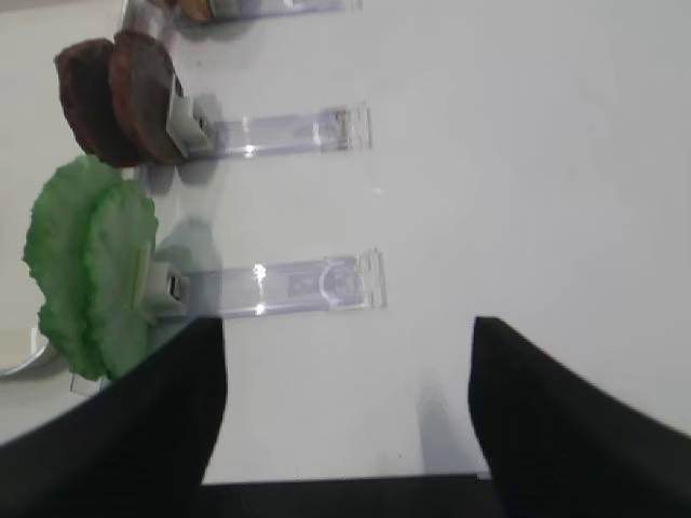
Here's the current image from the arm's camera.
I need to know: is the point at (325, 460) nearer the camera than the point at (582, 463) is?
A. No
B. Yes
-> A
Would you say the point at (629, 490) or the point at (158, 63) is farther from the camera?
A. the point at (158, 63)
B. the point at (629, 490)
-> A
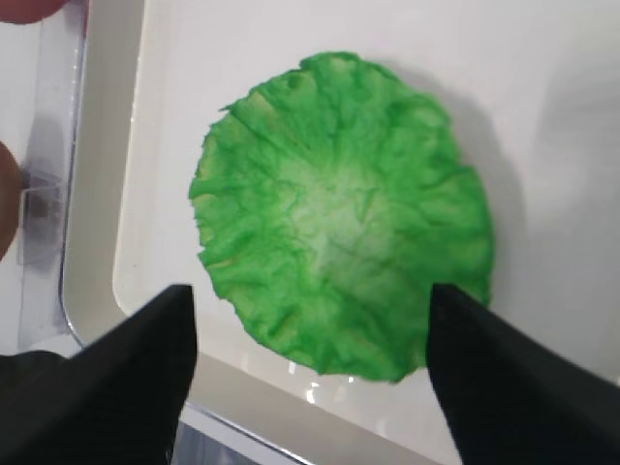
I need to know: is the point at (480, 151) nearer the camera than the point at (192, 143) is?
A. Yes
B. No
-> A
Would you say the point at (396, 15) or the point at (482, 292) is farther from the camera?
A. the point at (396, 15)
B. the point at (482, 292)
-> A
